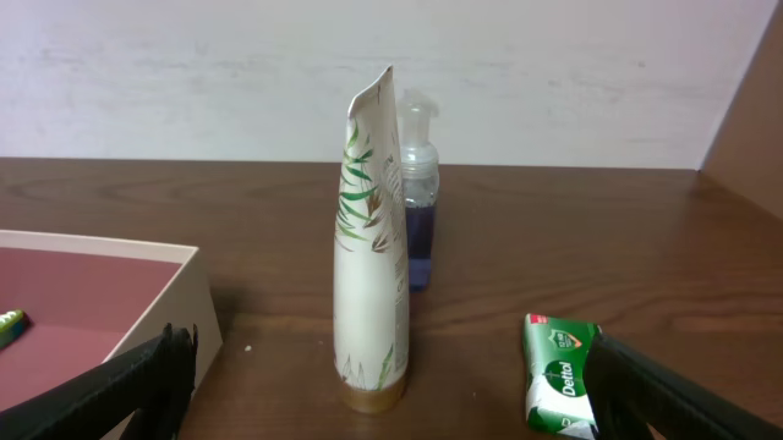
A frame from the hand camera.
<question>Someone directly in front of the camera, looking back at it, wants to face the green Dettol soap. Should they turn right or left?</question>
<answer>left</answer>
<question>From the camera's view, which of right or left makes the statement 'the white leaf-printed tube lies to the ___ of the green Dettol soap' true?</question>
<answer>left</answer>
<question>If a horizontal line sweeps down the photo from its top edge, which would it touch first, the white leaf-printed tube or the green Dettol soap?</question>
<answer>the white leaf-printed tube</answer>
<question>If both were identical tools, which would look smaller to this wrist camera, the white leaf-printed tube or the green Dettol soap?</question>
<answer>the green Dettol soap</answer>
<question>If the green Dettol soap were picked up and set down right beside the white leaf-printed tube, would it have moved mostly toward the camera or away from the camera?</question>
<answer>toward the camera</answer>
